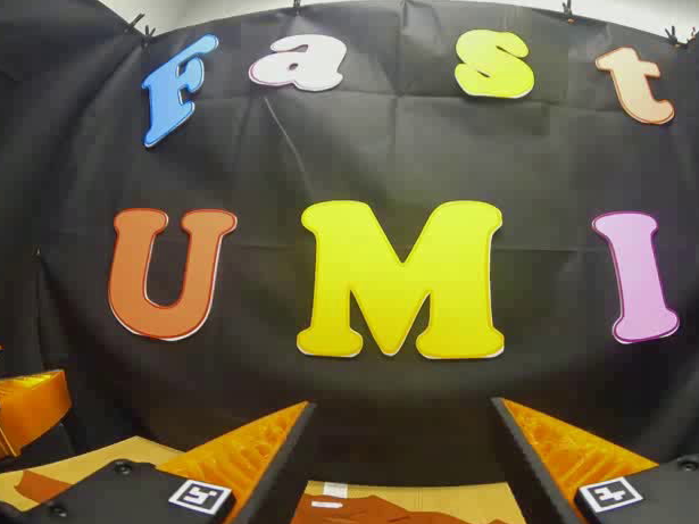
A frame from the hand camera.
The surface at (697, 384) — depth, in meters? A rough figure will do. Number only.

0.49

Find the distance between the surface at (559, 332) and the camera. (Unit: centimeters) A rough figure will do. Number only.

56

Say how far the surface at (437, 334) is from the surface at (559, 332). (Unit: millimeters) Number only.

226

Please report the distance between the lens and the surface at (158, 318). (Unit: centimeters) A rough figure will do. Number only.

68

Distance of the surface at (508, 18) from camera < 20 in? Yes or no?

No.

